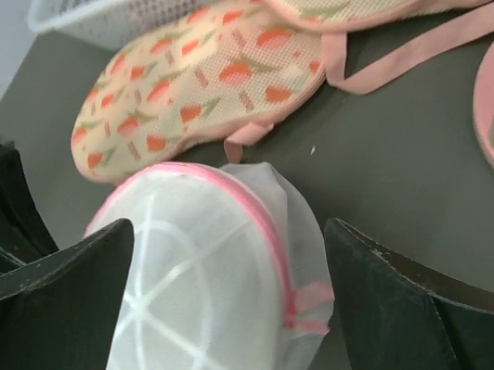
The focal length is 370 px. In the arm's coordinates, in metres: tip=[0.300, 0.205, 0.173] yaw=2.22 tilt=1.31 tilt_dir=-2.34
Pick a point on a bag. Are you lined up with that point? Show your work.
Bag: at (201, 295)
Where the gripper would land if lowered vertically: (256, 240)
Gap right in the image ≈ -0.026 m
Gap up in the image ≈ -0.024 m
Image right, in the arm's axes = (cos(yaw), sin(yaw)) = (cos(2.22), sin(2.22)) = (-0.605, 0.797)
Image up, in the arm's axes = (-sin(yaw), cos(yaw)) = (-0.797, -0.605)
Move = gap right × image right + gap up × image up = -0.026 × (-0.605, 0.797) + (-0.024) × (-0.797, -0.605) = (0.035, -0.006) m
New position = tip + move = (0.300, 0.205) + (0.035, -0.006) = (0.335, 0.199) m
Distance to move = √(0.035² + (-0.006)²) = 0.036 m
Lined up (within 0.02 m)? 0.036 ≥ 0.02, so no
